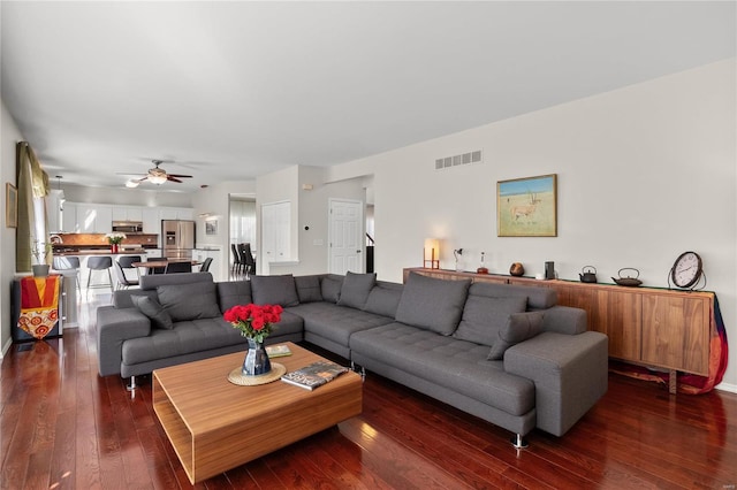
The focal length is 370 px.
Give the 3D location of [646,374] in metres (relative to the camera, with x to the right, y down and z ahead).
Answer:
(2.55, 1.19, 3.36)

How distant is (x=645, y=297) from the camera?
3.21 m

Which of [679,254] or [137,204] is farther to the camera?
[137,204]

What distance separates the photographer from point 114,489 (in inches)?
72.8

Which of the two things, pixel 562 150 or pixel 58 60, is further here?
pixel 562 150

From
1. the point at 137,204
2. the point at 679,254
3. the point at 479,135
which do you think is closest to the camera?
the point at 679,254

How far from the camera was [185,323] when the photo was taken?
3.61 meters

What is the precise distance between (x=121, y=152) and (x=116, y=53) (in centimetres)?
400

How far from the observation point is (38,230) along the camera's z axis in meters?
6.27

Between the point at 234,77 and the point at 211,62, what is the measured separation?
0.98ft

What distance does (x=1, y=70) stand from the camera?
320cm

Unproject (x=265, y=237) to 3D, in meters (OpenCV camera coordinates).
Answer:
(-2.38, -0.17, 8.45)

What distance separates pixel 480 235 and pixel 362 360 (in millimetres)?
2522

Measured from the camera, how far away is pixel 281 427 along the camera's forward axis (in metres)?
2.04

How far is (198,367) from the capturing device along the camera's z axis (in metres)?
2.56

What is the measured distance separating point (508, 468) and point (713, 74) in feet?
11.9

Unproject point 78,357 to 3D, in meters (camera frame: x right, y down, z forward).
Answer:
(-3.08, 1.20, 3.89)

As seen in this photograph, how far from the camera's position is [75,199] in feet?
32.6

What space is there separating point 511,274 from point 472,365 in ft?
7.18

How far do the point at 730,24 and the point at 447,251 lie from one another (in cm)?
347

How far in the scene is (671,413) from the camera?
2.70 m

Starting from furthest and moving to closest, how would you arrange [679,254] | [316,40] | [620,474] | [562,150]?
[562,150] > [679,254] > [316,40] > [620,474]
